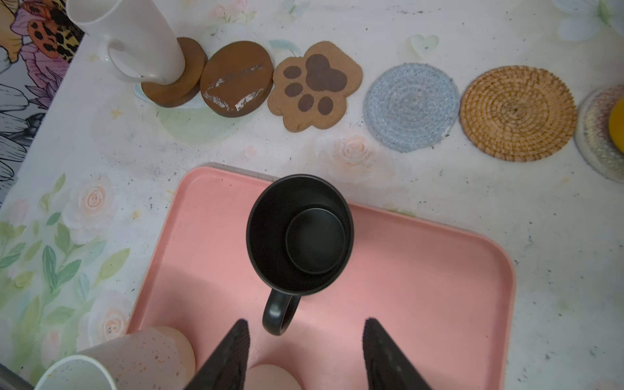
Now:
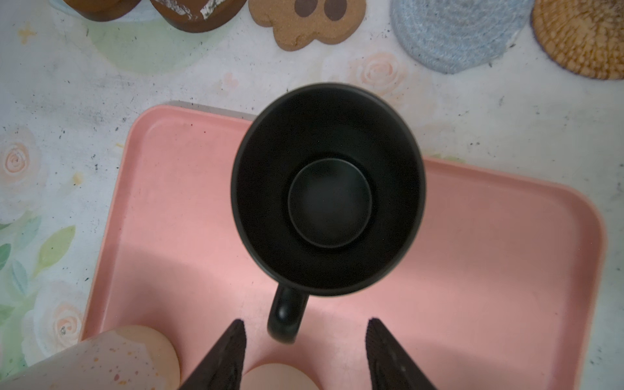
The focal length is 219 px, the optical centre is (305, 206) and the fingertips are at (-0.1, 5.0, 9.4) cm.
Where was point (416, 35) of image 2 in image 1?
[379, 126]
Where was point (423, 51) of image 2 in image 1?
[384, 137]
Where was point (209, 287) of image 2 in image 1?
[224, 301]
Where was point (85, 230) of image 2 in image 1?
[137, 252]
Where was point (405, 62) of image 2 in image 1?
[373, 143]
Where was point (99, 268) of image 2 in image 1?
[145, 281]
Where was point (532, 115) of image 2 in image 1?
[463, 183]
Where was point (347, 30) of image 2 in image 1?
[332, 121]
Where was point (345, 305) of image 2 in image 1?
[325, 319]
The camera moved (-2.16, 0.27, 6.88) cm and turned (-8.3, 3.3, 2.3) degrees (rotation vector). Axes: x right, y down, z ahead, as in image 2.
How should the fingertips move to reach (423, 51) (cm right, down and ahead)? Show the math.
Same point in image 1: (384, 137)
Lens distortion: small
Corrected for the turn = (384, 137) rotated by (8.3, -3.3, -2.3) degrees = (371, 99)
Parallax in x = 371 − 423 = -52 px
Pixels from centre = 371 − 305 = 66 px
Depth = (focal length × move right − pixels from centre × move ahead) / parallax = (219 × (-2.16) − 66 × 6.88) / (-52) = (-473.04 − 454.08) / (-52) = -927.12 / (-52) = 17.8 cm
Right of the camera ≈ 9.6 cm
Down from the camera ≈ -11.8 cm
From the fingertips = (right, down, depth) − fingertips = (9.6, -11.8, 17.8) − (-0.1, 5.0, 9.4) = (9.7, -16.8, 8.4) cm
Between the fingers? no
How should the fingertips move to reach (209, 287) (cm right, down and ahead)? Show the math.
Same point in image 1: (224, 301)
Lens distortion: small, but non-square pixels can throw off triangulation
Depth ≈ 19.5 cm
Right of the camera ≈ -8.5 cm
Down from the camera ≈ 6.8 cm
From the fingertips = (right, down, depth) − fingertips = (-8.5, 6.8, 19.5) − (-0.1, 5.0, 9.4) = (-8.4, 1.8, 10.1) cm
Between the fingers? no
